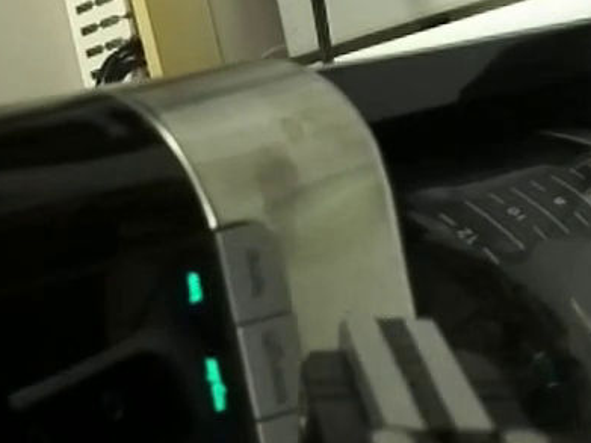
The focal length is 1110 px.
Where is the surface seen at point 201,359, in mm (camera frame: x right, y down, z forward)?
(-15, 22, 179)

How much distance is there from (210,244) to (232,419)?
2.9 centimetres

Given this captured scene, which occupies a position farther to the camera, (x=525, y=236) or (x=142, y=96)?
(x=525, y=236)

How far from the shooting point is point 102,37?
636 mm

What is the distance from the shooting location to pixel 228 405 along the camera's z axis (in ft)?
0.593

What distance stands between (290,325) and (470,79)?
0.561ft

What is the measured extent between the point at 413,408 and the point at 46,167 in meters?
0.070

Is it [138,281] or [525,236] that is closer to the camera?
[138,281]

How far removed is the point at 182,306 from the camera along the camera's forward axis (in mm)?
178

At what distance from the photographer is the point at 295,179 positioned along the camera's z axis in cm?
19.7

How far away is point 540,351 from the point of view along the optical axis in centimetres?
28.4

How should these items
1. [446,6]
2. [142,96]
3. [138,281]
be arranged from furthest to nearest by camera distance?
[446,6] > [142,96] > [138,281]

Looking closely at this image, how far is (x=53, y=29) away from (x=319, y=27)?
0.534 ft

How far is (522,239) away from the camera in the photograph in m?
0.297

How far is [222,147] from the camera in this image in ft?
0.626

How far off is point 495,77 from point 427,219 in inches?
2.82

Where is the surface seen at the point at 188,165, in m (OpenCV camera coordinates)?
(-0.018, -0.009, 0.185)

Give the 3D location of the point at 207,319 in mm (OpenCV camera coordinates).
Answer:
(-14, 16, 180)

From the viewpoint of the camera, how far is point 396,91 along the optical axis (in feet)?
1.040

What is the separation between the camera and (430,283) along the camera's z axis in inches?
11.33

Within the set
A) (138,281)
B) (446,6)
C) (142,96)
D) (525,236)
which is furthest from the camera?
(446,6)

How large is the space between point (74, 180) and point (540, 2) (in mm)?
321

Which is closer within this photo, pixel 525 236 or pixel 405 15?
pixel 525 236
